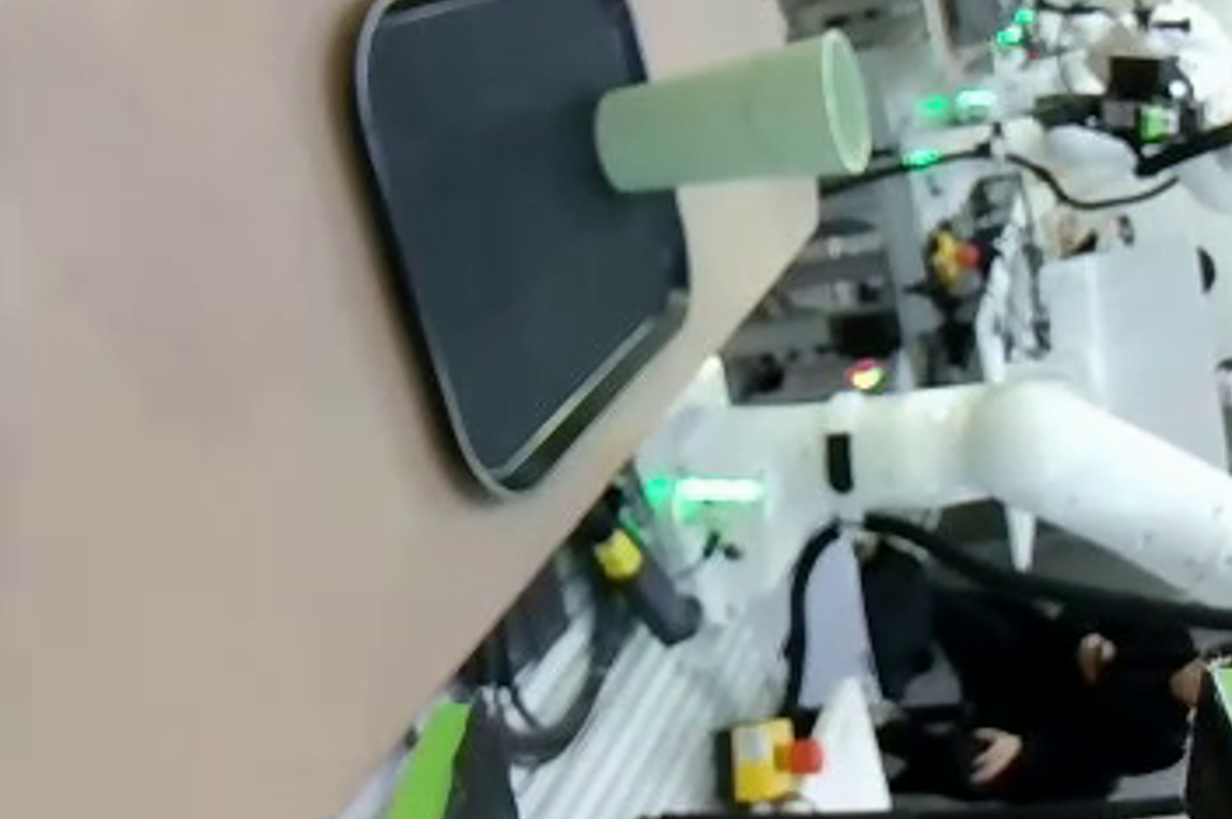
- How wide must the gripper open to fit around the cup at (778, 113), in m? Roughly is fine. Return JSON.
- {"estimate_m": 0.07}
